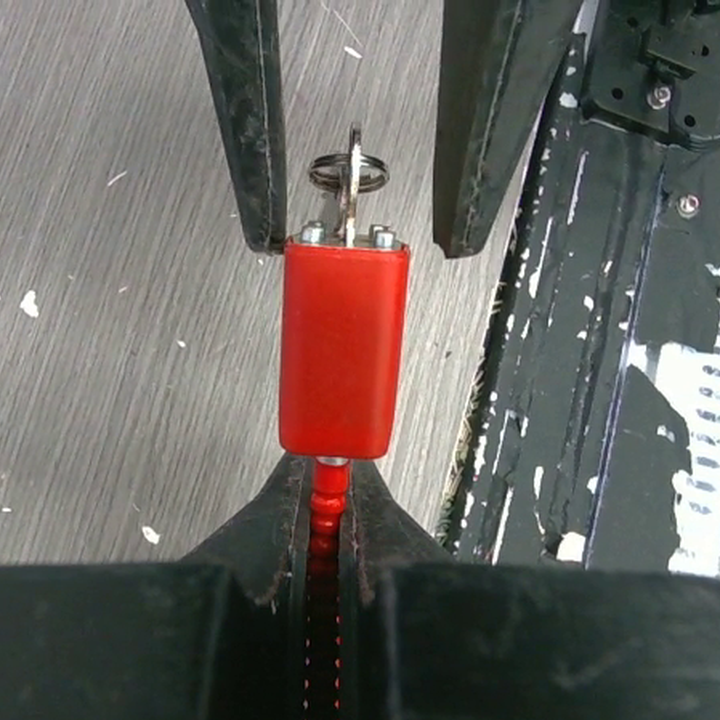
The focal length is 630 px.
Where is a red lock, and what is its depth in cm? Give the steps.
Location: (342, 327)
Endpoints: (339, 456), (346, 247)
Size in the image = sqrt((346 - 339)**2 + (456 - 247)**2) = 209 px
Actual size ~ 3.0 cm
Distance from the camera = focal length * actual size / size in the image = 630 * 3.0 / 209 = 9.0 cm
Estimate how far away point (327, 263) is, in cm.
8.4
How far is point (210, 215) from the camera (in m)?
0.273
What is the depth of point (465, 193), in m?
0.091
